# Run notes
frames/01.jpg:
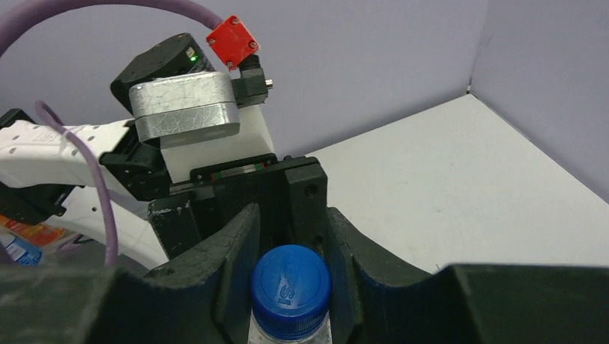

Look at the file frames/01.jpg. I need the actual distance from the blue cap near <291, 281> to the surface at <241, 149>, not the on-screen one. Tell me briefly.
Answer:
Estimated: 9.1 centimetres.
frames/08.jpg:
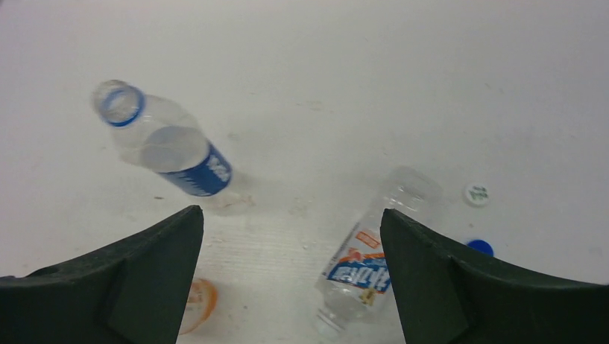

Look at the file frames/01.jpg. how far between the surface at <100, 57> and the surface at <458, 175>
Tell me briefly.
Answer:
Close to 74.5 centimetres.
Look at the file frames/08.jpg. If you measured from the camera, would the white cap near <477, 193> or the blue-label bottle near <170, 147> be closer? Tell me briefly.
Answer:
Closer: the blue-label bottle
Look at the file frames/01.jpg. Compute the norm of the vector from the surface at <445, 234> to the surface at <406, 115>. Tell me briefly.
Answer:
Around 37.6 centimetres.
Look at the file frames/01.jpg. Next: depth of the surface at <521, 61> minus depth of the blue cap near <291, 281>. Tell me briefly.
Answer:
The surface at <521, 61> is farther by 59.3 centimetres.
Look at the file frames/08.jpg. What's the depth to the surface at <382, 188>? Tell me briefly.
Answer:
Around 40.7 centimetres.
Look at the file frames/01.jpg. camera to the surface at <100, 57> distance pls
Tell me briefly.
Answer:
Depth: 54.5 centimetres.
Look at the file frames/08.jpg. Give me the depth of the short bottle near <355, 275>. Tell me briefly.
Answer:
The depth is 31.3 centimetres.
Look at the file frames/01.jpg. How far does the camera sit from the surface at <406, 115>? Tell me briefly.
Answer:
It's roughly 89.1 centimetres from the lens.
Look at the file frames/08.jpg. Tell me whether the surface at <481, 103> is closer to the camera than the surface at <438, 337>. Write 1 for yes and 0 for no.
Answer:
0
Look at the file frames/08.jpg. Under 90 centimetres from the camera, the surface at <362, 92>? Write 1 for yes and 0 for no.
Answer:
1
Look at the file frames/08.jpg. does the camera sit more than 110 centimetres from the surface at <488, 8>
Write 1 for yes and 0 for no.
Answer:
0
